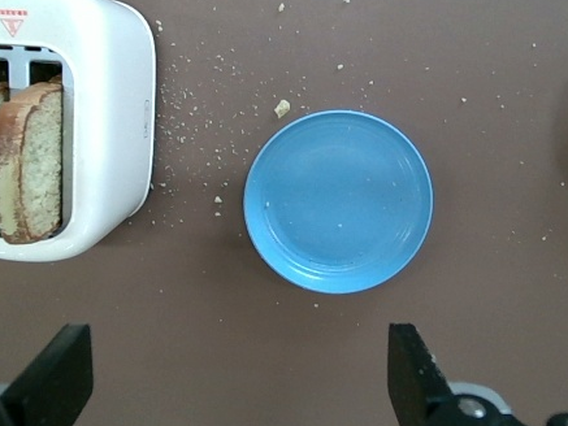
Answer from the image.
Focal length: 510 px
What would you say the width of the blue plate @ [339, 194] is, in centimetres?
19.6 cm
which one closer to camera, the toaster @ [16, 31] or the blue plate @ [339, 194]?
The toaster
